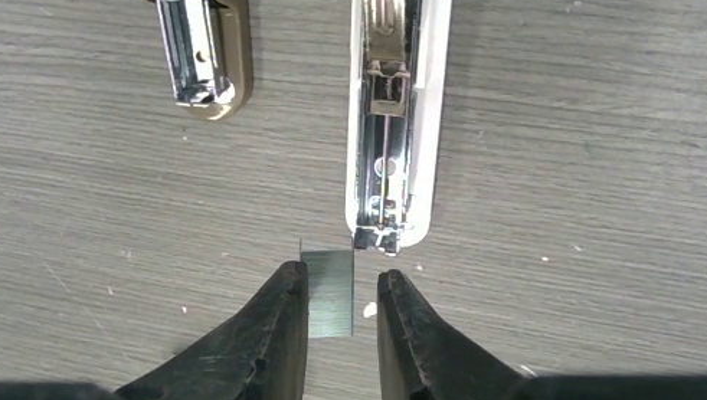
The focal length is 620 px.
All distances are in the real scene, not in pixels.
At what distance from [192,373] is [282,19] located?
147mm

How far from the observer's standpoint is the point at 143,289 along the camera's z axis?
0.871 ft

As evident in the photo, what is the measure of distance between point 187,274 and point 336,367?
7.3cm

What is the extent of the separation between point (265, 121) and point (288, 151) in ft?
0.044

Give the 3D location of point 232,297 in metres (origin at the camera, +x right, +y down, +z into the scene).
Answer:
(-0.050, 0.040, 0.257)

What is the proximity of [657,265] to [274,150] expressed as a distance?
13.9 cm

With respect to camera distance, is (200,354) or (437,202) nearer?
(200,354)

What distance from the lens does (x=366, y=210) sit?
20.0 centimetres

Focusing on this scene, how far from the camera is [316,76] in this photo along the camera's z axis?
21.0 centimetres

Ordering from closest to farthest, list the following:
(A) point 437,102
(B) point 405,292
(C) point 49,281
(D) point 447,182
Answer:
(B) point 405,292 → (A) point 437,102 → (D) point 447,182 → (C) point 49,281

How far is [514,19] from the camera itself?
189 mm

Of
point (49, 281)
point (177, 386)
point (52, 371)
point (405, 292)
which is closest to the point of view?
point (177, 386)

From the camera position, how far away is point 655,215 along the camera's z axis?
0.205 m

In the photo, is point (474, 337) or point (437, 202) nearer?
point (437, 202)

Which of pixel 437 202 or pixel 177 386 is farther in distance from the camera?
pixel 437 202

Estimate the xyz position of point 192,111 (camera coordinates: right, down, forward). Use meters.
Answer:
(-0.056, -0.031, 0.218)

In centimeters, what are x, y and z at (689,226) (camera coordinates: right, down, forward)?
(11.1, 0.9, 20.4)

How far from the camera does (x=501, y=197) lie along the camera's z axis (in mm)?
214

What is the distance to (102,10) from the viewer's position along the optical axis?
216 mm

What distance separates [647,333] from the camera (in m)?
0.224

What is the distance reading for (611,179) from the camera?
20.3 centimetres

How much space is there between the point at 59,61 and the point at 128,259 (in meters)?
0.084

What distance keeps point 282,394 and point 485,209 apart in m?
0.136
